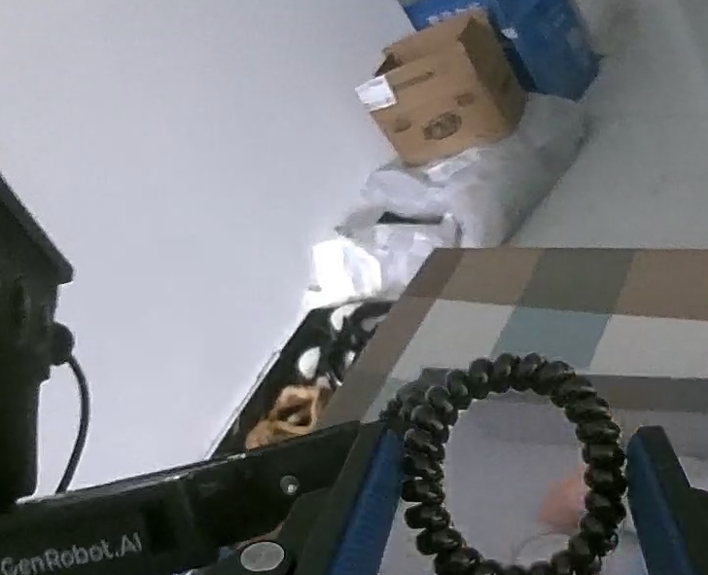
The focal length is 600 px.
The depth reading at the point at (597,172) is 1.08 meters.
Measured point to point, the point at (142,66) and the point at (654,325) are 0.99 meters apart.
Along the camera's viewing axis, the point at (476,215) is 1.09 meters out.
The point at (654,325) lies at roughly 0.27 meters from the camera.
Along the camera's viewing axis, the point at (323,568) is 0.08 meters out.
